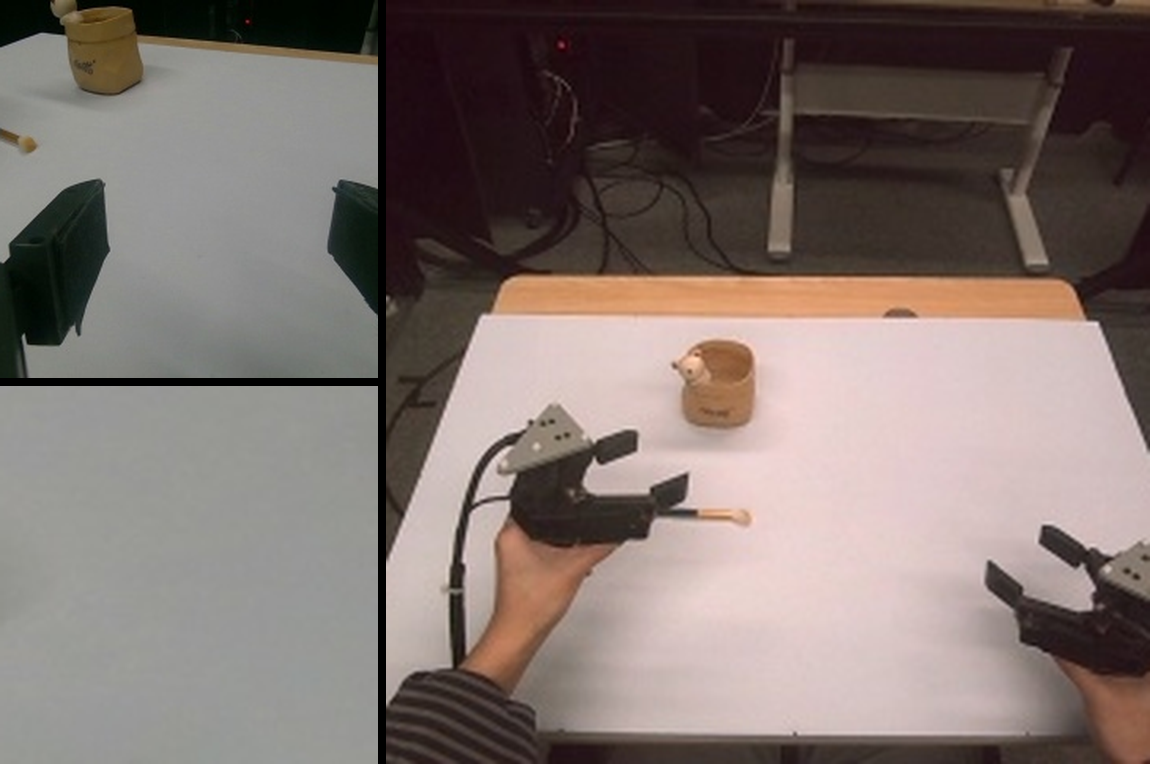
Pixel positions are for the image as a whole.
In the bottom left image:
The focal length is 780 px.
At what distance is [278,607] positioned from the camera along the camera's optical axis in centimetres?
31.3

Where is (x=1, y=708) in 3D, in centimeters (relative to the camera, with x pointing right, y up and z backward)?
(-5.9, -4.2, -23.9)

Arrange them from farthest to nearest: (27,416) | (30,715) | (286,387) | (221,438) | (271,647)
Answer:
(286,387), (221,438), (27,416), (271,647), (30,715)

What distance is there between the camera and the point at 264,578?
32.5cm

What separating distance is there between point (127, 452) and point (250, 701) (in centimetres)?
14.7

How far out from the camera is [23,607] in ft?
0.900

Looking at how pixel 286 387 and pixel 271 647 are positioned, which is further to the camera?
pixel 286 387

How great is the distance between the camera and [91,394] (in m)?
0.399

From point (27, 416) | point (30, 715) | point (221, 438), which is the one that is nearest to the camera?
point (30, 715)

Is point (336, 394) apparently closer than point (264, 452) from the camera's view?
No

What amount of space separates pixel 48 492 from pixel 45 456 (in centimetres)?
2.8

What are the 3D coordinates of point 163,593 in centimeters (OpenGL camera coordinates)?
(-1.1, -0.7, -30.2)

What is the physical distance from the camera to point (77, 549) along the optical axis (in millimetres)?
305

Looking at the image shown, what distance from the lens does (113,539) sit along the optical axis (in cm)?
31.7

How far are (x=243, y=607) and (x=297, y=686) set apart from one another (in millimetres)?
39

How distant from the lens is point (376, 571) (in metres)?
0.350

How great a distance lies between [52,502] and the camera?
32.4 centimetres

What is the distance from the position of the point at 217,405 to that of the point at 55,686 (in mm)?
221

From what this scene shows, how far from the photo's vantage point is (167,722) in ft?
0.834

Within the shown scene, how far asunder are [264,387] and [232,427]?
0.057 meters

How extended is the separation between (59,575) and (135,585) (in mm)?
29

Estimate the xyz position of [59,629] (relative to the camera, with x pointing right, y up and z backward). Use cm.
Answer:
(-4.6, -1.9, -27.2)
